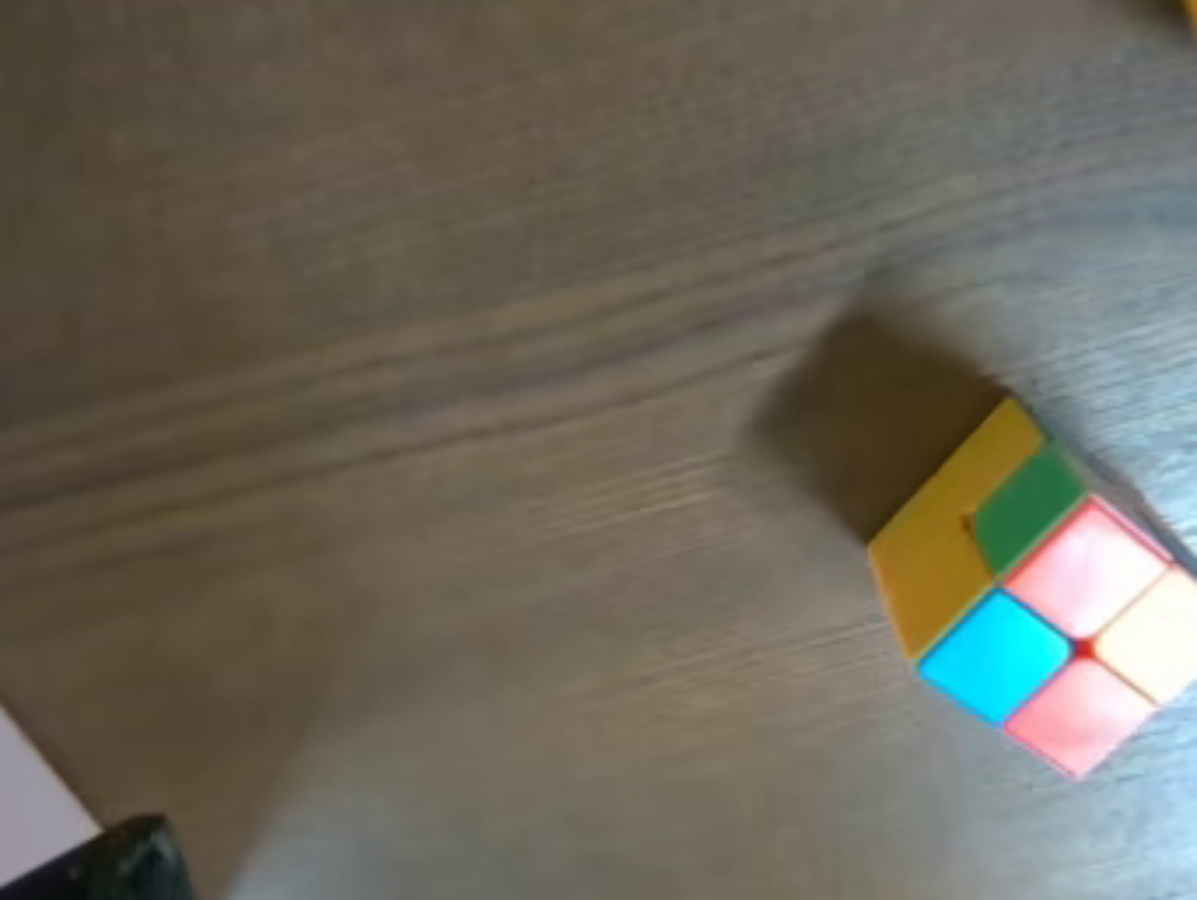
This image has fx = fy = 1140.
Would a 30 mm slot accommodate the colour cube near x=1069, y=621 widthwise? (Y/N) N
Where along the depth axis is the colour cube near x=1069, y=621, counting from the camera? 219 mm
